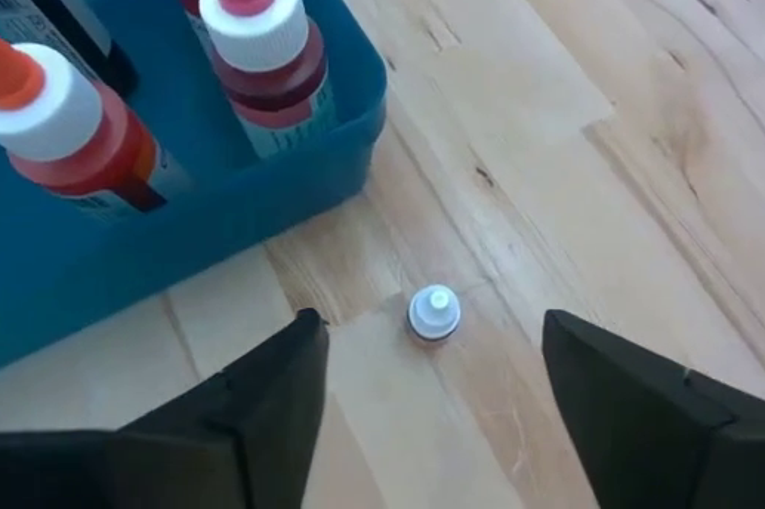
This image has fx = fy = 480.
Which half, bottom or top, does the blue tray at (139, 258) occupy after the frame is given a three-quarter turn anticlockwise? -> top
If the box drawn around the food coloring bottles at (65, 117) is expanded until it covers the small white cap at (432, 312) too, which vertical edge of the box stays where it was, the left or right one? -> left
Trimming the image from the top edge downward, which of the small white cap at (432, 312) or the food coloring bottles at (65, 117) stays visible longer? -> the small white cap
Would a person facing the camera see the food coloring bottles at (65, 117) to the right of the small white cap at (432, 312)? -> yes
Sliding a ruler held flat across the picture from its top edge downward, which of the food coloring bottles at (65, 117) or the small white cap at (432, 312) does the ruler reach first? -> the food coloring bottles
